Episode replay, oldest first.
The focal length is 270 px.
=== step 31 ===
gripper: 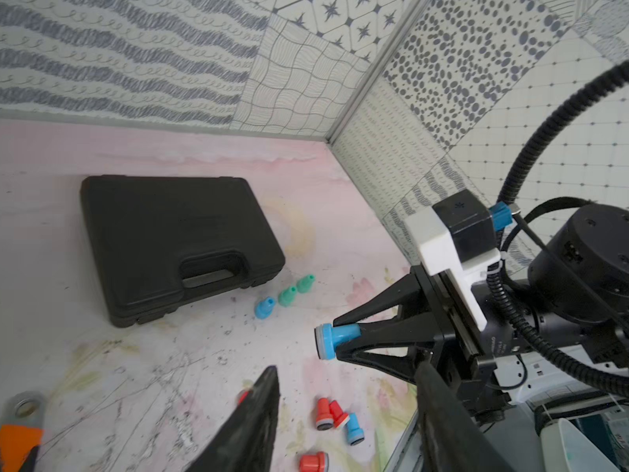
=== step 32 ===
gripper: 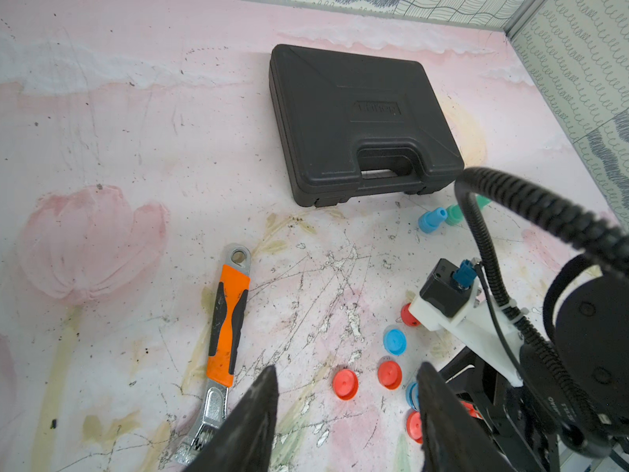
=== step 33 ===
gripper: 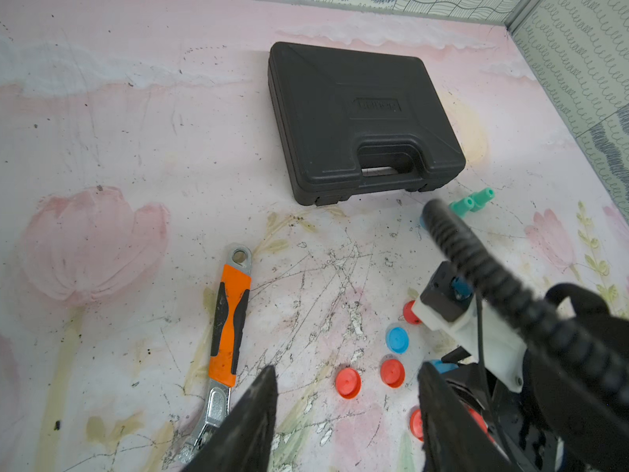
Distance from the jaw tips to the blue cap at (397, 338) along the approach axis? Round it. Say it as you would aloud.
Sixteen centimetres
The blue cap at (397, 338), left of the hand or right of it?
Right
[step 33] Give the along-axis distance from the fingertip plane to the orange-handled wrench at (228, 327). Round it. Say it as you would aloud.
Twelve centimetres
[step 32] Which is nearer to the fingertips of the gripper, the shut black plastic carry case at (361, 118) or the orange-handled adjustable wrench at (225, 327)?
The orange-handled adjustable wrench
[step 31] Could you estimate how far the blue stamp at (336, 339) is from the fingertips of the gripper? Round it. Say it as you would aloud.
Twelve centimetres
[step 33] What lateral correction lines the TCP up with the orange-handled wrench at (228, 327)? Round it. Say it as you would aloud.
Eleven centimetres to the left
